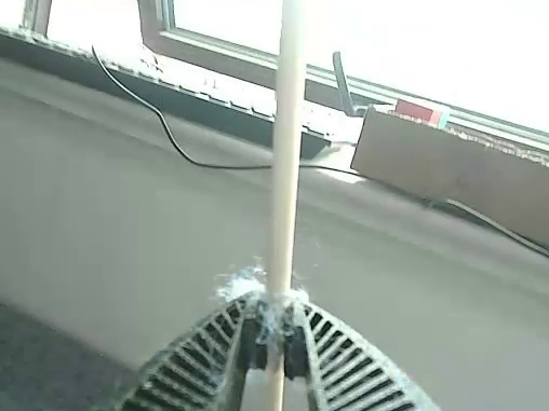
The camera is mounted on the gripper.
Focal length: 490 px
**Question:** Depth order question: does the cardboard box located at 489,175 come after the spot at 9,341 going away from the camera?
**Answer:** nope

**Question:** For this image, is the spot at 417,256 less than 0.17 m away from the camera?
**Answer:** nope

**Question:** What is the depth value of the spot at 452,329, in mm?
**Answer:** roughly 369 mm

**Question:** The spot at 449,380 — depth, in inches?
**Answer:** roughly 14.9 in

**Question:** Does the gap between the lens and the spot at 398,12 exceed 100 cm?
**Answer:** nope

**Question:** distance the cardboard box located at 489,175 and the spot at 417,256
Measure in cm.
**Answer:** roughly 8.4 cm

